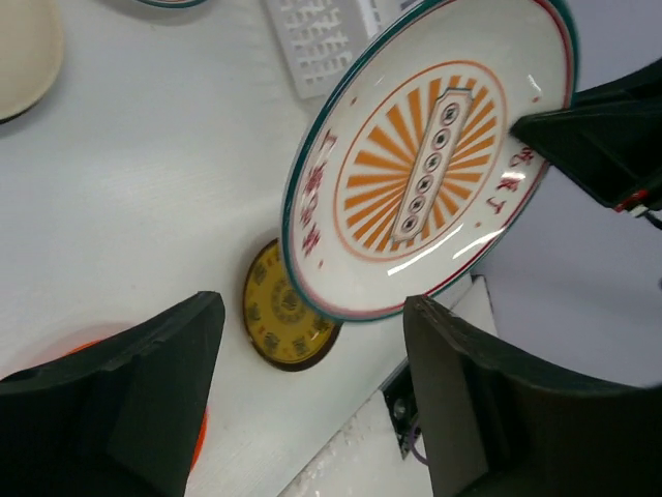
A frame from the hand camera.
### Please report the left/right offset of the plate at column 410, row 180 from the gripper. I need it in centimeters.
5.0 centimeters to the right.

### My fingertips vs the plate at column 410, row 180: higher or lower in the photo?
Lower.

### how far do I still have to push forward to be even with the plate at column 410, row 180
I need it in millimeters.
90 millimeters.

